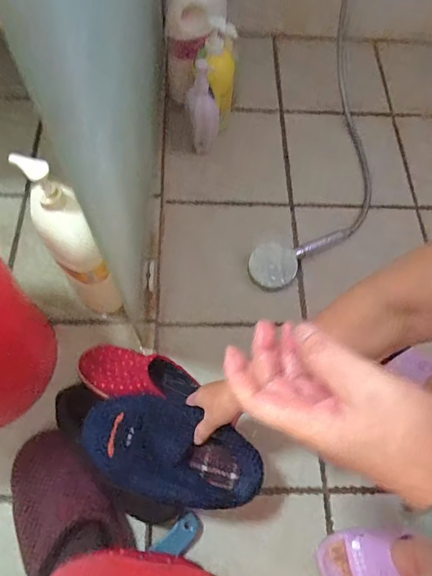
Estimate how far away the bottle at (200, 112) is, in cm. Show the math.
Endpoints: (196, 61), (211, 146)
True span ~ 19.5 cm
Span in pixels = sqrt((211 - 196)**2 + (146 - 61)**2) = 86 px
Focal length ~ 410 px
Depth = focal length * true span / span in pixels = 410 * 19.5 / 86 = 93.0 cm
